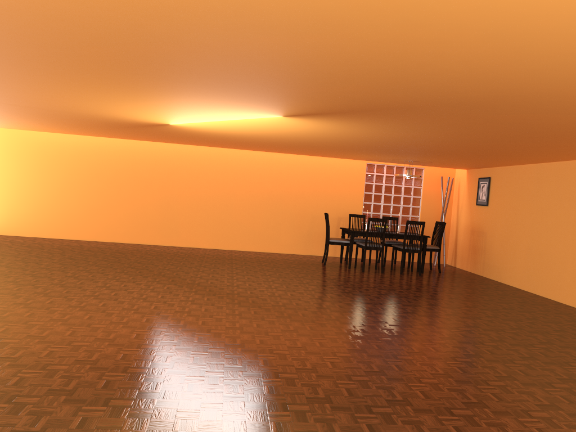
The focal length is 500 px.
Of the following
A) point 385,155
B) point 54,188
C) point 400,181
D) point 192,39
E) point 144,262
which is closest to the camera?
point 192,39

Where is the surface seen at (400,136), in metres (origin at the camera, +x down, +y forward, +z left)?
(-0.81, 5.11, -1.15)

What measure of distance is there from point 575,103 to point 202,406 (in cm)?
273

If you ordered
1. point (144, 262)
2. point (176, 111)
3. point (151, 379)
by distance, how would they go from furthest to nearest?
point (144, 262) > point (176, 111) > point (151, 379)

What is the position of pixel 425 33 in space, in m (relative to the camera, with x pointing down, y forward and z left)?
(-0.73, 1.99, -0.55)

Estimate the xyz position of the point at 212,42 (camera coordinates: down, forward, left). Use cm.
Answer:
(-82, 234, 35)

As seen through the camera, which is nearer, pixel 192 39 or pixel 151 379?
pixel 192 39

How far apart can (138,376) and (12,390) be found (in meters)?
0.59

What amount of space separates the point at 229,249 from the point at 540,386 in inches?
245

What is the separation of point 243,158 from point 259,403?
6491 millimetres

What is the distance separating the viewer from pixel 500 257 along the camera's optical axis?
7.40 metres

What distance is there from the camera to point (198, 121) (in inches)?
202

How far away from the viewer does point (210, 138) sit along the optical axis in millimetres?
6736

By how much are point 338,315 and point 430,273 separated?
12.3 ft

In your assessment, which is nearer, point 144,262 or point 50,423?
point 50,423

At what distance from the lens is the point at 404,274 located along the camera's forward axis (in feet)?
24.0

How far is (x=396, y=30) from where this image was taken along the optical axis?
1.98m

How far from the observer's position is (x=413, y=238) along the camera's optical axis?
290 inches

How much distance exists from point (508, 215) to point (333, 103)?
4.72 meters

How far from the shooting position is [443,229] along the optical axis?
25.8 feet

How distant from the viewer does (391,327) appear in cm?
416

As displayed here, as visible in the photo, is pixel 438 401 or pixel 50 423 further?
pixel 438 401

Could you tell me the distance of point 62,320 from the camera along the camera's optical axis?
3.60 meters
